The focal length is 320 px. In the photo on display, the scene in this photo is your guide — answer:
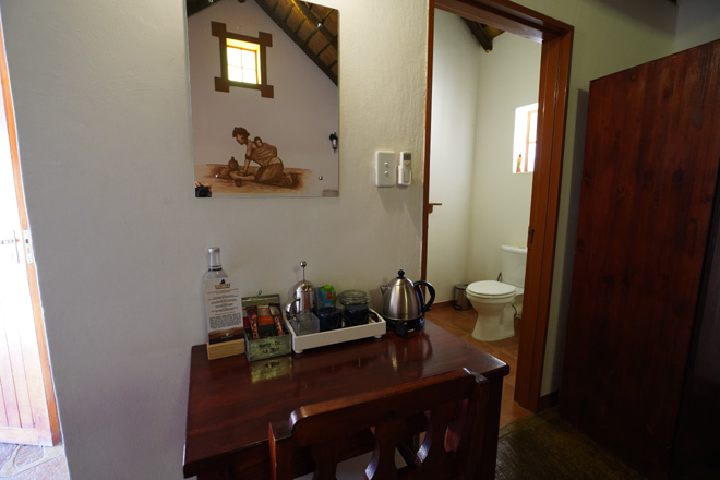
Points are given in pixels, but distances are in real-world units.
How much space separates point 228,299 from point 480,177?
3.08 metres

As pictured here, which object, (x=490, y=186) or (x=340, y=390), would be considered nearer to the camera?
(x=340, y=390)

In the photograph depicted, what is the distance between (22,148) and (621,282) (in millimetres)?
2268

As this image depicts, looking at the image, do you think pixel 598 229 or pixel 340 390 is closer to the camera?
pixel 340 390

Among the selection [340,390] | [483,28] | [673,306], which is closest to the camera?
[340,390]

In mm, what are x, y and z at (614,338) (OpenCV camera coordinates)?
(1252, 485, 1550)

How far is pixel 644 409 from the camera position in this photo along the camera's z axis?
1.45m

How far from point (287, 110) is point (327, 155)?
20cm

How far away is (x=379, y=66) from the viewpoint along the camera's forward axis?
3.83ft

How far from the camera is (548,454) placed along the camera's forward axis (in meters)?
1.58

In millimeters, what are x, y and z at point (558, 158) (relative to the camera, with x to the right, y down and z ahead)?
(1040, -427, 1656)

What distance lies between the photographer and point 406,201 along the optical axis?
1.29 meters

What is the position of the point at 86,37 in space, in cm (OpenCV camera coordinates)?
(-72, -53, 83)

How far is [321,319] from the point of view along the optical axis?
103 cm

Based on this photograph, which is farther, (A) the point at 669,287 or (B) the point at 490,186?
(B) the point at 490,186

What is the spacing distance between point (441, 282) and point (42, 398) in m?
3.11

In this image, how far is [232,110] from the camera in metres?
0.99

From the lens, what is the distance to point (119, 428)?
973 millimetres

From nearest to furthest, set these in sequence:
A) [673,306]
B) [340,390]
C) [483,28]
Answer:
[340,390] → [673,306] → [483,28]

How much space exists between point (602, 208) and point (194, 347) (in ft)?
6.22

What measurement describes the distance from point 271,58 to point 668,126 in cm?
161

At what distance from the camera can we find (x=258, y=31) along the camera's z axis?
3.25ft

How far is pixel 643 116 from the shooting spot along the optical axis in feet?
4.58
